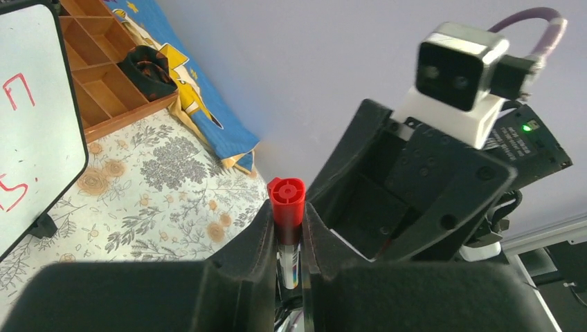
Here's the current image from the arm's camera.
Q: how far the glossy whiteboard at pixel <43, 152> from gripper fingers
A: About 30.3 centimeters straight-line.
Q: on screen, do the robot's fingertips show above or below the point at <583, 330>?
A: The robot's fingertips appear above the point at <583, 330> in the image.
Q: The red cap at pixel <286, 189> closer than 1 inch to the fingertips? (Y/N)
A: N.
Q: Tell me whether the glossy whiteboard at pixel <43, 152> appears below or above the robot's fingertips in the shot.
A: The glossy whiteboard at pixel <43, 152> appears above the robot's fingertips in the shot.
